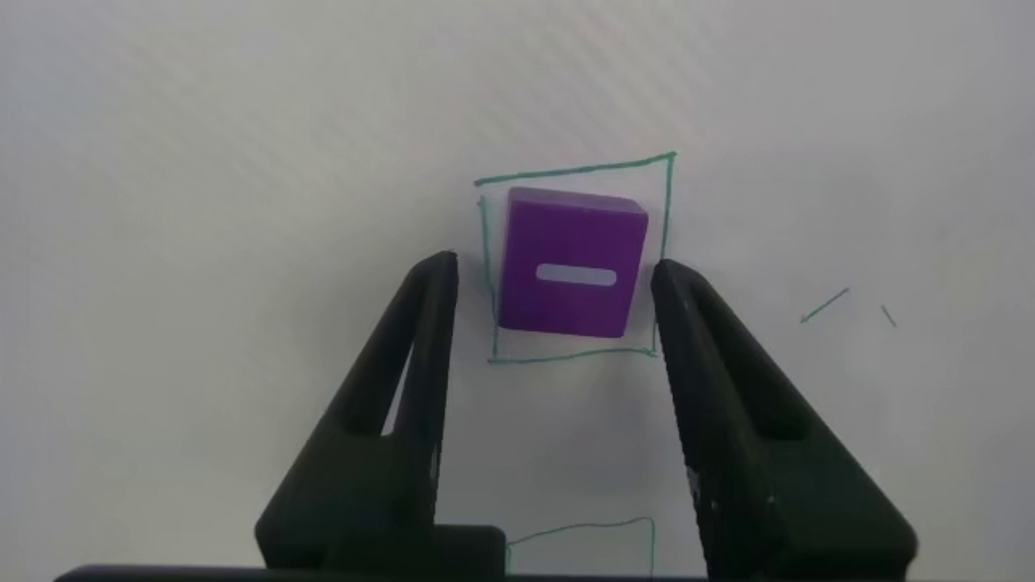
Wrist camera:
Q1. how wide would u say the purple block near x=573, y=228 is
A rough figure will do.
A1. Somewhere near 3 cm.

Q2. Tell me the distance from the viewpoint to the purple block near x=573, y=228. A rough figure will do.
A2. 11 cm, roughly.

